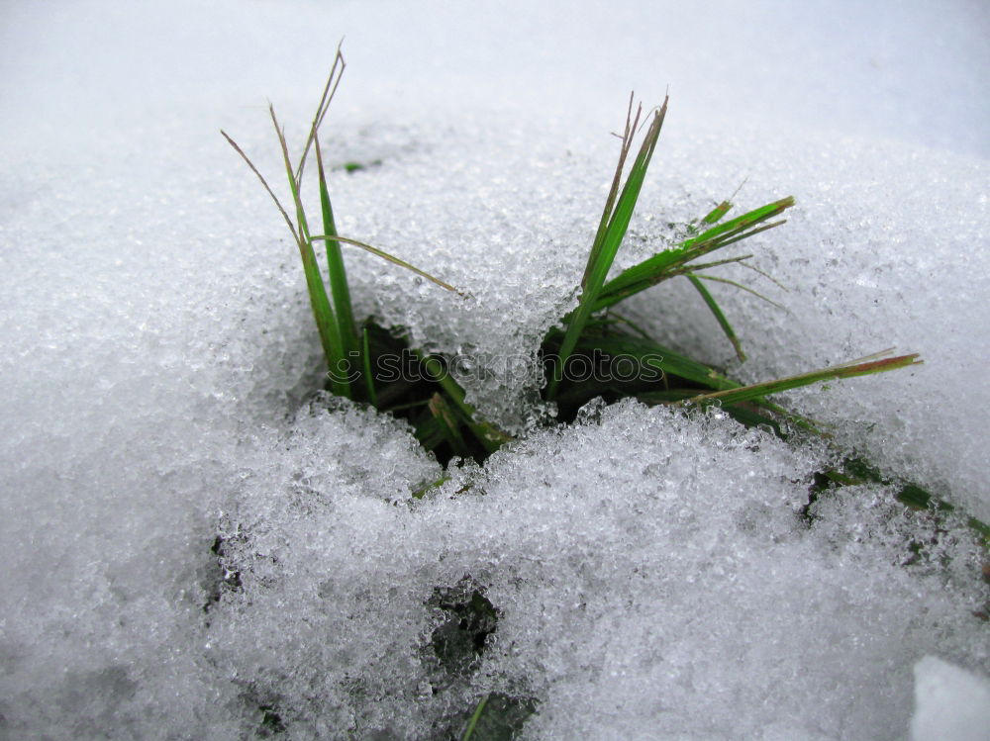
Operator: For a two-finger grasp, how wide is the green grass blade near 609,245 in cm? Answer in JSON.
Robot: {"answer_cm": 0.5}
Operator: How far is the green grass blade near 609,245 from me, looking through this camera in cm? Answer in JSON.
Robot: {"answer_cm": 16.0}
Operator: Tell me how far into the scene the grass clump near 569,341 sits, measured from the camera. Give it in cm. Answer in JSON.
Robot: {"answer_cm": 16.9}
